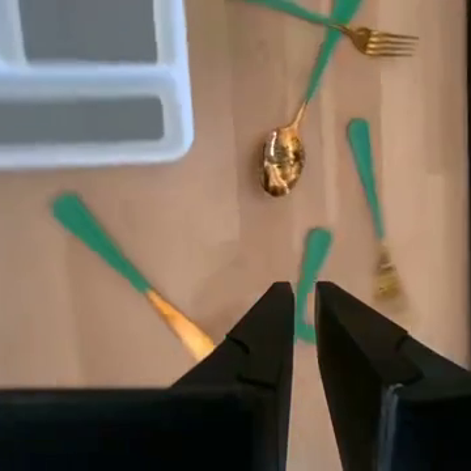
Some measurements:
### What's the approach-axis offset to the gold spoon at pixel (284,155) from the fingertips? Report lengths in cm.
27.1 cm

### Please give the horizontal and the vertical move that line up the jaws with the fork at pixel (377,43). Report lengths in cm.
9.3 cm to the right, then 8.5 cm up

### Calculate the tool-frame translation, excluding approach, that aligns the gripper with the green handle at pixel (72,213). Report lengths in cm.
16.1 cm to the left, then 4.4 cm down

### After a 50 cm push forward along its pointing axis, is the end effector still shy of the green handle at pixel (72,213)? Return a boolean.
False

